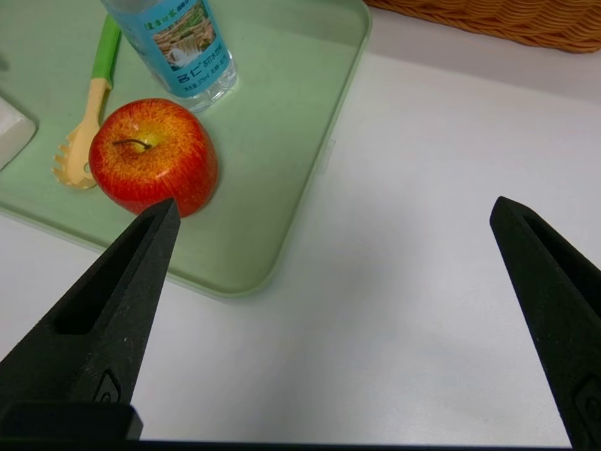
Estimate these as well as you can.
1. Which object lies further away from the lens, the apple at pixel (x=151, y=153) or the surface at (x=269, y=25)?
surface at (x=269, y=25)
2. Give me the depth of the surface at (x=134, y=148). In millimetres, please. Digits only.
252
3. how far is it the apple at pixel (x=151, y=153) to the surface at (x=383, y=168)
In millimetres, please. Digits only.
161
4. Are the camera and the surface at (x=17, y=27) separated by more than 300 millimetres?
Yes
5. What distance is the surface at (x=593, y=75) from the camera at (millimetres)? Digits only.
305
